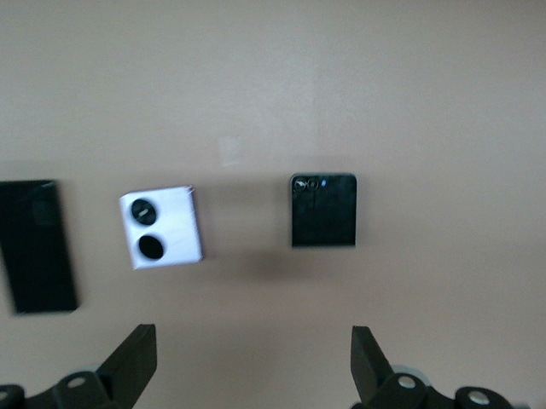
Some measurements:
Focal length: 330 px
open gripper how much for the black flip phone at (322, 196)?
Answer: 69 millimeters
Estimate depth: the black flip phone at (322, 196).
Answer: 359 millimeters
